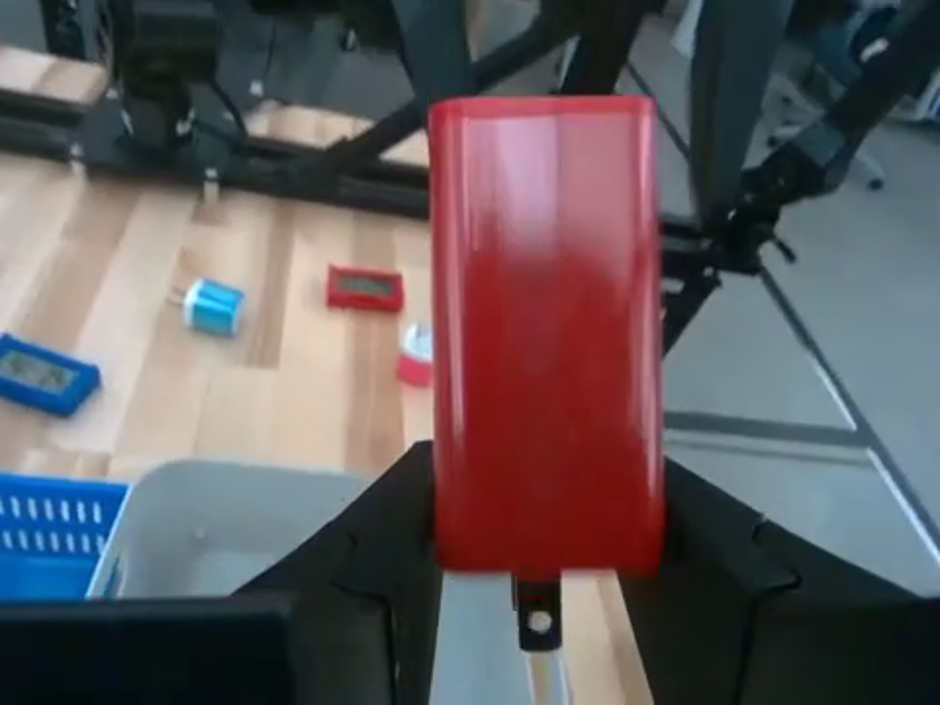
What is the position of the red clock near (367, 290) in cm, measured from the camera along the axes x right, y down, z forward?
(-8.8, -5.6, 52.1)
